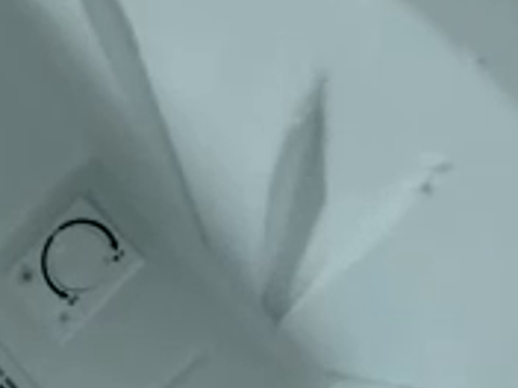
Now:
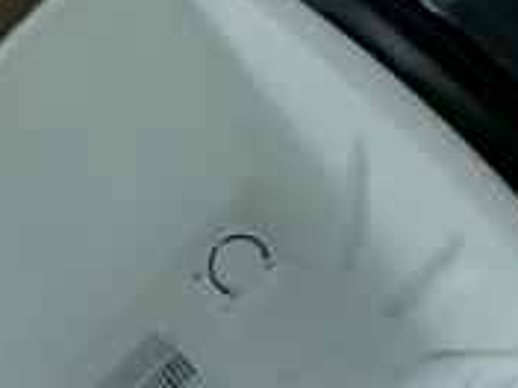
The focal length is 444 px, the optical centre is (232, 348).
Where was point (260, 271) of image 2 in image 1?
[106, 267]
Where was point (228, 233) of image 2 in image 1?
[65, 217]
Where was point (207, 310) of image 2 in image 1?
[41, 321]
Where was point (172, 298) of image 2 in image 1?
out of view
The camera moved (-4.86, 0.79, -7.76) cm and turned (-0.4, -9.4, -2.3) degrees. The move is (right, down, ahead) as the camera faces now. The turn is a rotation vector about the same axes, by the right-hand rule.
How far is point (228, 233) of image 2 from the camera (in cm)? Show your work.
Match in image 1: (65, 217)
Lens distortion: too large to triangulate
Depth by eye ≈ 32.4 cm
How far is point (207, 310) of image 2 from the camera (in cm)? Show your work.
Match in image 1: (41, 321)
Lens distortion: too large to triangulate
Depth by eye ≈ 32.9 cm
